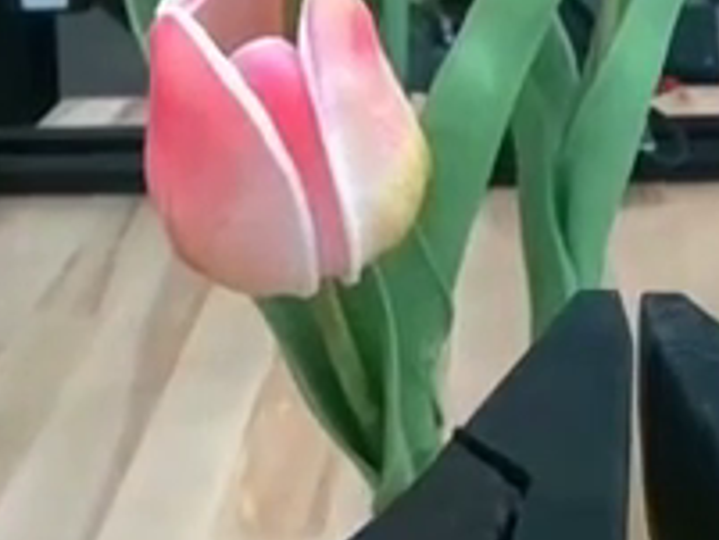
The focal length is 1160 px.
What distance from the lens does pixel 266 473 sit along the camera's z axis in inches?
19.75

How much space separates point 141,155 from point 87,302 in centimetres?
16.0

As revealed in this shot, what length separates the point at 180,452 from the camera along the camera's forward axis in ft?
1.71

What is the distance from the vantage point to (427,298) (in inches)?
6.66

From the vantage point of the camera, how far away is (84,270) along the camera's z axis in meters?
0.68

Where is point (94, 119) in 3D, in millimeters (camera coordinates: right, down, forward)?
(-189, -112, 885)

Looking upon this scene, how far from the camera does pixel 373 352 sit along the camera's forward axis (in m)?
0.17

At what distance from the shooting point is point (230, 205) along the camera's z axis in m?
0.14

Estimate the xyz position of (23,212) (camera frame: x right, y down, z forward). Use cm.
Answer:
(-20.2, -3.7, 75.5)

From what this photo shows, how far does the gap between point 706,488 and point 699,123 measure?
732mm

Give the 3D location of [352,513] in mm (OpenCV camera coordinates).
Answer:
(-1, 94, 475)

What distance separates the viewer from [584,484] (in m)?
0.07

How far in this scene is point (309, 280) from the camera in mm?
147

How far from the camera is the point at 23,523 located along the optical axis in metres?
0.49

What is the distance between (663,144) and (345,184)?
620 mm
